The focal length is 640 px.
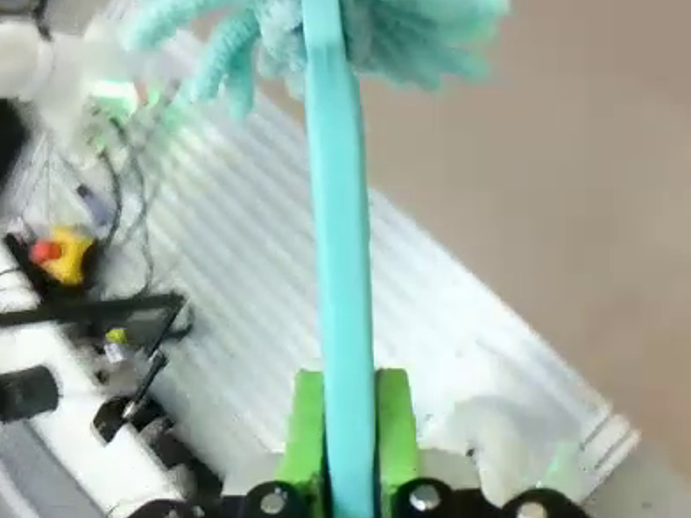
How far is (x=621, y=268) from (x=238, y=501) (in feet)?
1.66

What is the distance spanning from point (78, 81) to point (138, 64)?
115 mm

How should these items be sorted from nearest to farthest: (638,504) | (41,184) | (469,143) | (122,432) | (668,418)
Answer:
1. (668,418)
2. (469,143)
3. (122,432)
4. (41,184)
5. (638,504)

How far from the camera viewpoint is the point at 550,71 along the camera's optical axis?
551 mm

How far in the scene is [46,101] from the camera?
867mm

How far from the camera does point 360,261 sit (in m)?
0.11

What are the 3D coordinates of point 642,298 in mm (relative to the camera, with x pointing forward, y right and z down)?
(525, 265, 35)

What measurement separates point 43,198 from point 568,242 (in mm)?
929

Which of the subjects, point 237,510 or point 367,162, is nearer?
point 237,510

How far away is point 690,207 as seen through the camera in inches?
19.74

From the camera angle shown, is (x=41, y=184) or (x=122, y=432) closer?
(x=122, y=432)

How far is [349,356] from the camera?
0.370 feet

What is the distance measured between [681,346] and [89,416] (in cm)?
81.6

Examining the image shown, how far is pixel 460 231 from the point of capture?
600 millimetres

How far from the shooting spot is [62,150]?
105.1 cm

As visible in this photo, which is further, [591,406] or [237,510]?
[591,406]

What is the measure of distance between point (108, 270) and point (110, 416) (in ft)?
0.84

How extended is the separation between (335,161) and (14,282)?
3.389 ft

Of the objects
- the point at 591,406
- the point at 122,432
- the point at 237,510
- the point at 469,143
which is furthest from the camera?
the point at 122,432

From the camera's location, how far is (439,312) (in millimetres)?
757

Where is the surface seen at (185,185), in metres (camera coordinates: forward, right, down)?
(0.929, -0.239, -0.110)

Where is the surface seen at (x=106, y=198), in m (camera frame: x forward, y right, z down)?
(0.994, -0.394, -0.100)

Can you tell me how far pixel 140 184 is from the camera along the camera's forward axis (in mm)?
971
